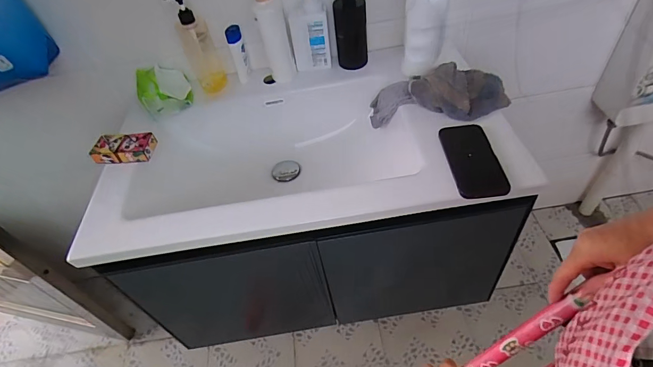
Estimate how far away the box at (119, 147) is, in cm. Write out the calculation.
Endpoints: (89, 150), (156, 146)
Real span ≈ 13.5 cm
Span in pixels = √((156 - 89)² + (150 - 146)²) = 67 px
Focal length ≈ 370 px
Distance from the camera = focal length × real span / span in pixels = 370 × 13.5 / 67 = 74.6 cm
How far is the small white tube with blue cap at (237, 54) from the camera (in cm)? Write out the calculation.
Endpoints: (230, 24), (247, 82)
Real span ≈ 13.5 cm
Span in pixels = √((247 - 230)² + (82 - 24)²) = 60 px
Distance from the camera = focal length × real span / span in pixels = 370 × 13.5 / 60 = 83.2 cm
